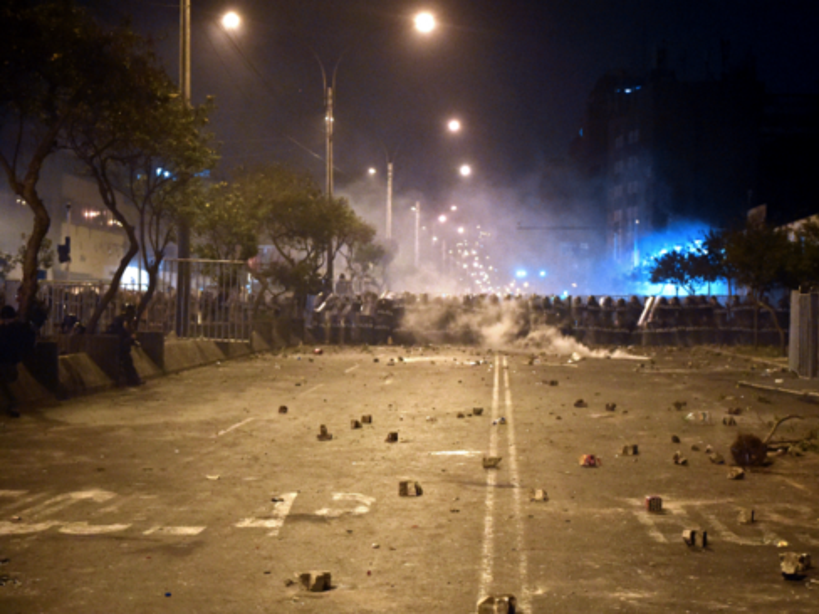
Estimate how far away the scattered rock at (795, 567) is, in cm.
612.5
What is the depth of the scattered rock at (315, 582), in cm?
576.2
